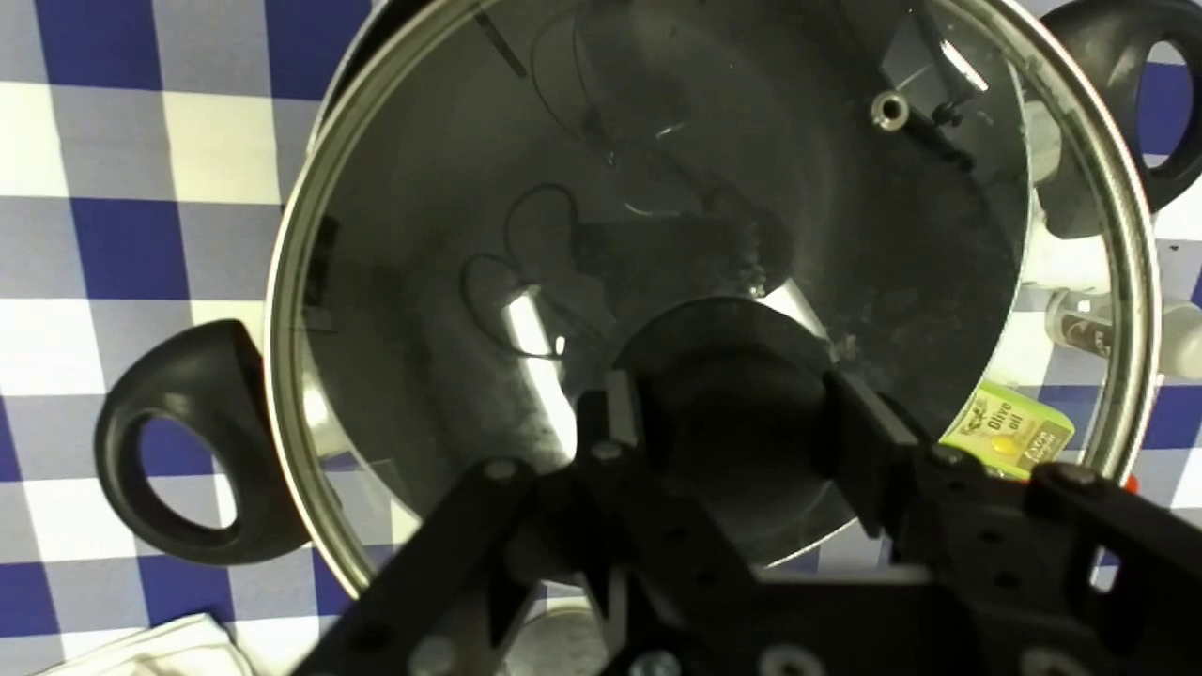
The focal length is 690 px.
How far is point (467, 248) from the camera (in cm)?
19.8
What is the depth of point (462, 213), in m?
0.196
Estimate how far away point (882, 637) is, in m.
0.087
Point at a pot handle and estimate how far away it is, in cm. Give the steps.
Pixel: (193, 383)
Edges: (160, 343), (218, 564)
Apparent size = sqrt((218 - 160)**2 + (564 - 343)**2) = 228 px
Real size ~ 7.4 cm
Depth = focal length * real size / apparent size = 690 * 7.4 / 228 = 22.4 cm
